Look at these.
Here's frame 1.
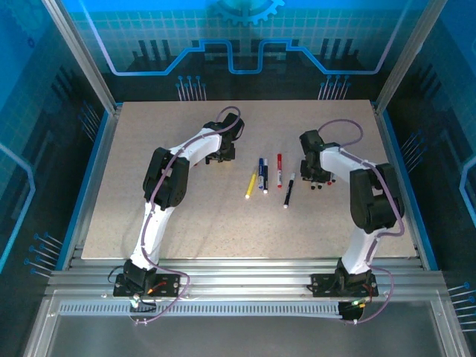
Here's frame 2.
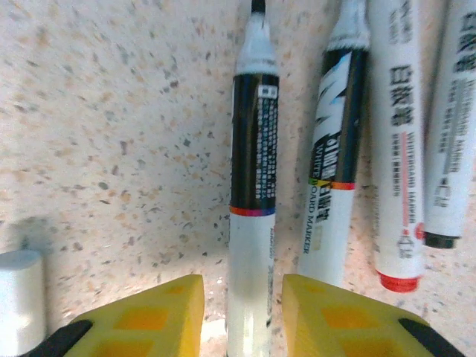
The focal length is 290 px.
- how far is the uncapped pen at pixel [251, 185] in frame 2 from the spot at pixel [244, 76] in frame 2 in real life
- approx. 3.3 cm
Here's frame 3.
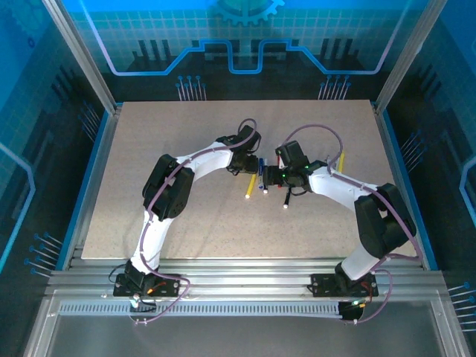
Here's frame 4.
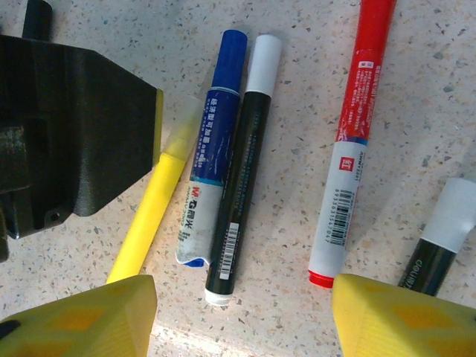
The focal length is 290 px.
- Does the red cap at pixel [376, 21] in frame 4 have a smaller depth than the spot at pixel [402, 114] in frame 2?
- no
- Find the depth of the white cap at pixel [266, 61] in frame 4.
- approx. 15.1 cm
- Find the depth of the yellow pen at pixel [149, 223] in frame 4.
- approx. 16.8 cm
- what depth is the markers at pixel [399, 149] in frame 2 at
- approx. 9.6 cm
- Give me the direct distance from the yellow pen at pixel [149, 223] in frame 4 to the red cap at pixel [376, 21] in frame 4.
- approx. 15.8 cm
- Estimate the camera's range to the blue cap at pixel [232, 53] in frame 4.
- approx. 15.6 cm
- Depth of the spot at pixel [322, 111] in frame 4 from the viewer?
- approx. 15.5 cm
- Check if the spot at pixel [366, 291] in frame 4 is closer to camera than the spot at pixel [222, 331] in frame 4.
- yes
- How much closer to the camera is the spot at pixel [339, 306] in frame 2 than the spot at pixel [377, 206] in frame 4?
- 7.4 cm
